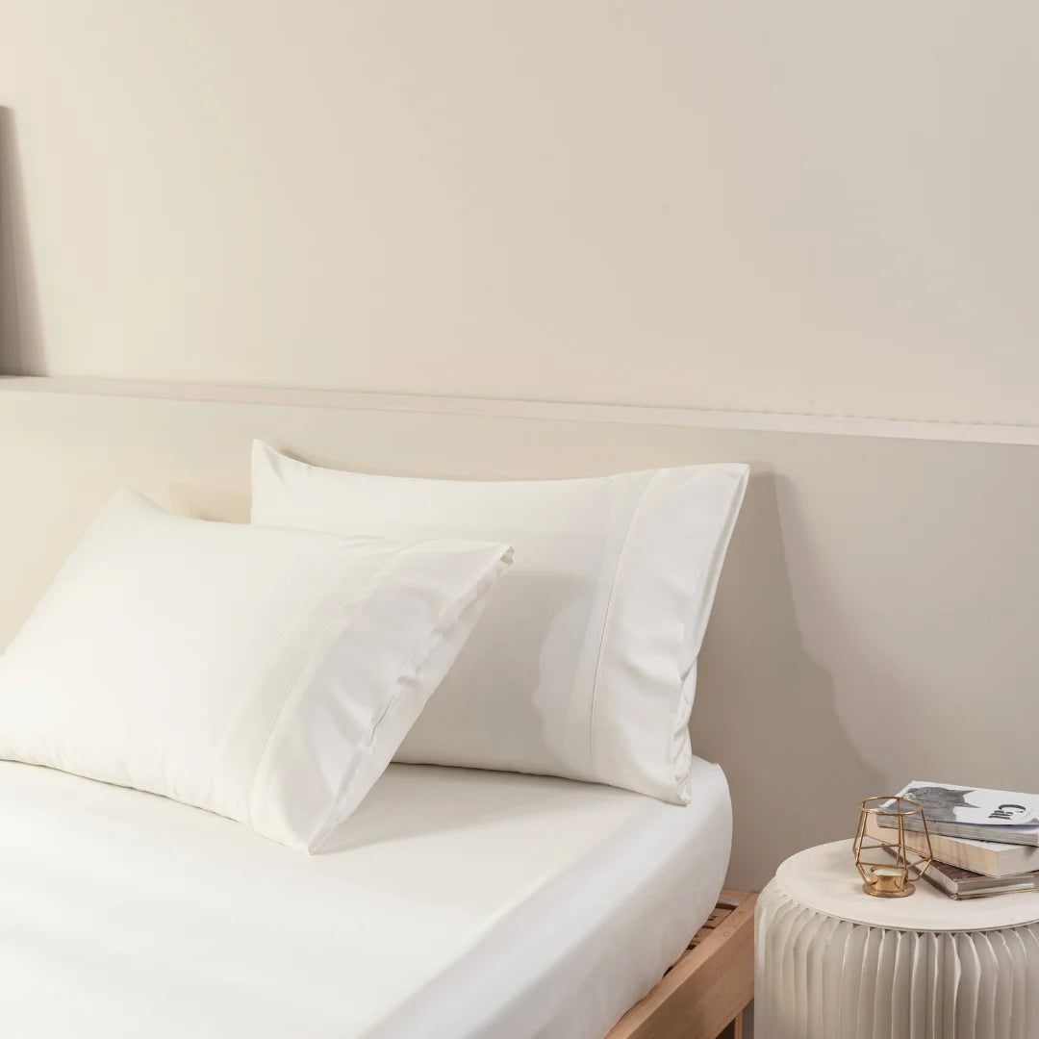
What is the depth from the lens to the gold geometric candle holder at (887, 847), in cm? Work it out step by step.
Opposite edges: (894, 796), (894, 898)
Actual span across the line of sight ≈ 11.8 cm
Span in the image = 898 - 796 = 102 px
Focal length ≈ 1340 px
Distance from the camera = focal length * actual span / span in the image = 1340 * 11.8 / 102 = 155.0 cm
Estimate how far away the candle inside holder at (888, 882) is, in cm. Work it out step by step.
Opposite edges: (863, 886), (914, 886)
Actual span across the line of sight ≈ 5.6 cm
Span in the image = 914 - 863 = 51 px
Distance from the camera = focal length * actual span / span in the image = 1340 * 5.6 / 51 = 147.1 cm
